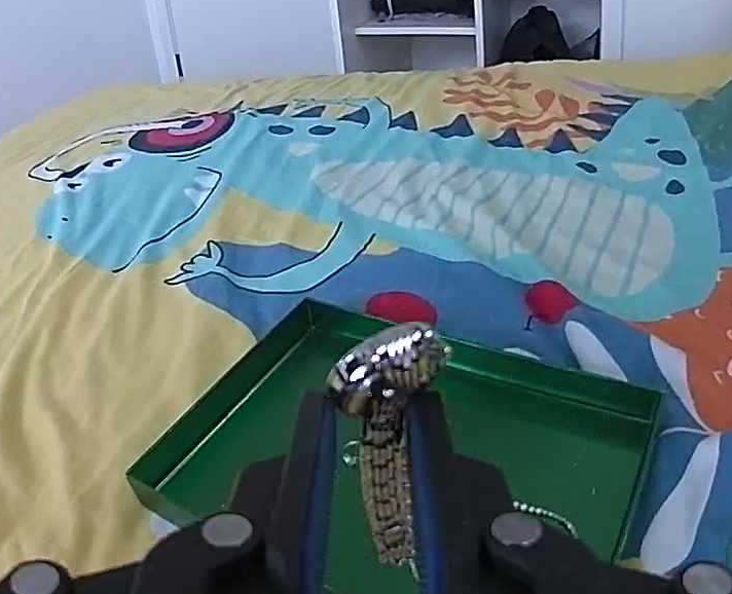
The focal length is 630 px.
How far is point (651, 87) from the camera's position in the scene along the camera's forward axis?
0.975 metres

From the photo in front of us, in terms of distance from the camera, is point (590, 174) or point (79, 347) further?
point (590, 174)

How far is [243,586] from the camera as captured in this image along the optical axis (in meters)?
0.071

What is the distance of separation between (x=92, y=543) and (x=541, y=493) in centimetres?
30.4

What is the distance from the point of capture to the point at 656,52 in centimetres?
132.7

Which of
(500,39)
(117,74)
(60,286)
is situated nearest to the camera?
(60,286)

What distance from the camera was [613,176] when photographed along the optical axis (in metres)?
0.715

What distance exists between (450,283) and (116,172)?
1.938 ft

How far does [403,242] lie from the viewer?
25.23 inches

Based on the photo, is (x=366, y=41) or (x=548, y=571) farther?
(x=366, y=41)

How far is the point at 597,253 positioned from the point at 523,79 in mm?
614

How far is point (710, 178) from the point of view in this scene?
26.90 inches

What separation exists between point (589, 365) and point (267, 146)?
1.987 feet

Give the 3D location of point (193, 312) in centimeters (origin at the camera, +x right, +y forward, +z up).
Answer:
(-16.2, 58.1, -1.6)

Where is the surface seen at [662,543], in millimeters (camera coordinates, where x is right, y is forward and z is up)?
(177, 330, -152)

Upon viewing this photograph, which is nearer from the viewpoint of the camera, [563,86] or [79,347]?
[79,347]

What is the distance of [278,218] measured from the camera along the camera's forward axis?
28.35 inches

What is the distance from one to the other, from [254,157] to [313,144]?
0.087 meters

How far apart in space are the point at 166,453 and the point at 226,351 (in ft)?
0.421

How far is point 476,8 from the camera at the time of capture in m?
1.504

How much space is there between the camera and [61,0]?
6.566 feet

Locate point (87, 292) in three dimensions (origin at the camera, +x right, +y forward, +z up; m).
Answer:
(-0.295, 0.626, 0.001)

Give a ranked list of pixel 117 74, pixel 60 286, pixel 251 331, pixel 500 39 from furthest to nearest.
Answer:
1. pixel 117 74
2. pixel 500 39
3. pixel 60 286
4. pixel 251 331
